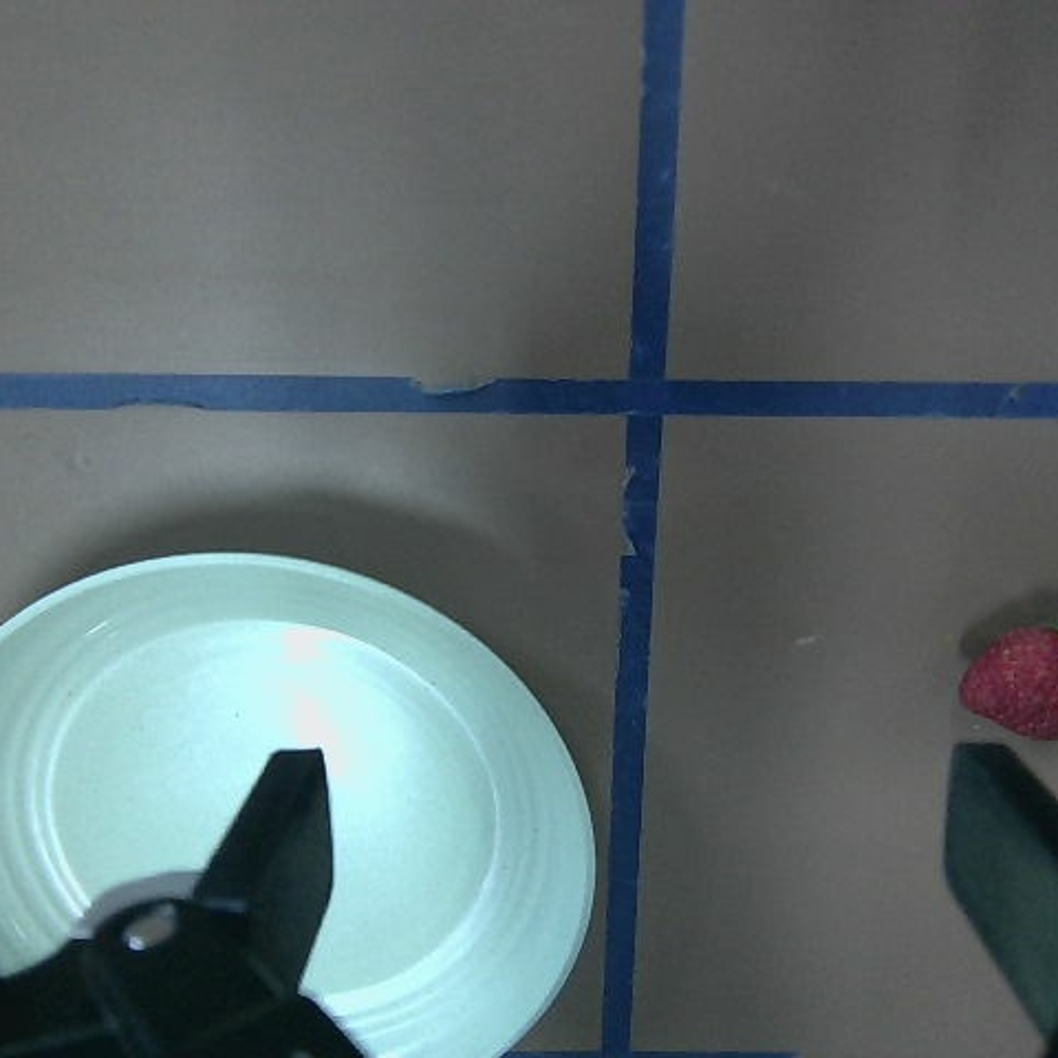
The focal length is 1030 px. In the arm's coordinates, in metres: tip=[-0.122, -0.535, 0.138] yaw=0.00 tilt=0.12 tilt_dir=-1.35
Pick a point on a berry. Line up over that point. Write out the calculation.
Berry: pixel (1037, 682)
Where the gripper would land: (600, 511)
Gap right in the picture ≈ 0.117 m
Gap up in the picture ≈ -0.043 m
Picture right, in the arm's axes = (cos(yaw), sin(yaw)) = (cos(0.00), sin(0.00)) = (1.000, 0.000)
Picture up, in the arm's axes = (-sin(yaw), cos(yaw)) = (0.000, 1.000)
Move = gap right × picture right + gap up × picture up = 0.117 × (1.000, 0.000) + (-0.043) × (0.000, 1.000) = (0.117, -0.043) m
Goal = tip + move = (-0.122, -0.535) + (0.117, -0.043) = (-0.005, -0.578) m
Distance to move = √(0.117² + (-0.043)²) = 0.125 m
Lined up before the move (within 0.02 m)? 0.125 ≥ 0.02, so no
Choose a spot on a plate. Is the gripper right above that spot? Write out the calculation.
Plate: pixel (91, 750)
Where the gripper would land: (600, 511)
Gap right in the picture ≈ -0.151 m
Gap up in the picture ≈ -0.069 m
Picture right, in the arm's axes = (cos(yaw), sin(yaw)) = (cos(0.00), sin(0.00)) = (1.000, 0.000)
Picture up, in the arm's axes = (-sin(yaw), cos(yaw)) = (0.000, 1.000)
Move = gap right × picture right + gap up × picture up = -0.151 × (1.000, 0.000) + (-0.069) × (0.000, 1.000) = (-0.151, -0.069) m
Goal = tip + move = (-0.122, -0.535) + (-0.151, -0.069) = (-0.273, -0.604) m
Distance to move = √((-0.151)² + (-0.069)²) = 0.166 m
Lined up (within 0.02 m)? 0.166 ≥ 0.02, so no
